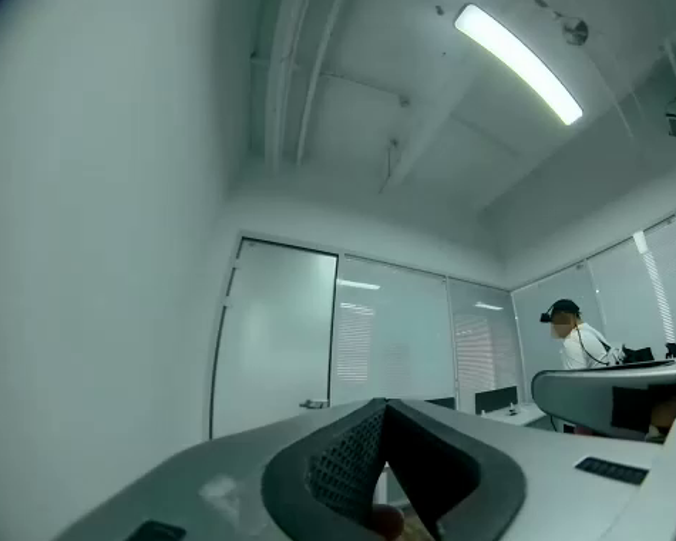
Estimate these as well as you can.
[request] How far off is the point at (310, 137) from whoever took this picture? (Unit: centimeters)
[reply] about 231.2 cm
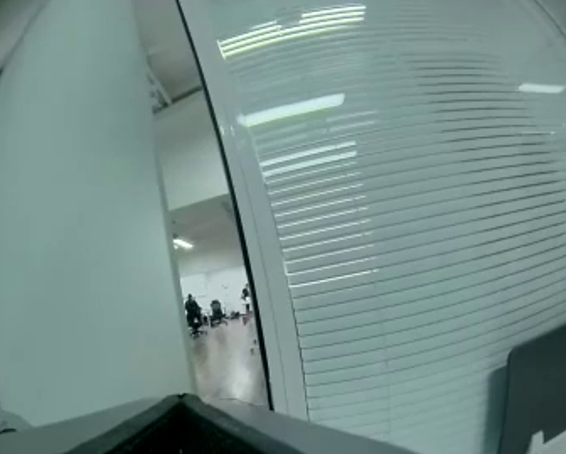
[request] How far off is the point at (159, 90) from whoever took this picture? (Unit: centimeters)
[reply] about 242.8 cm
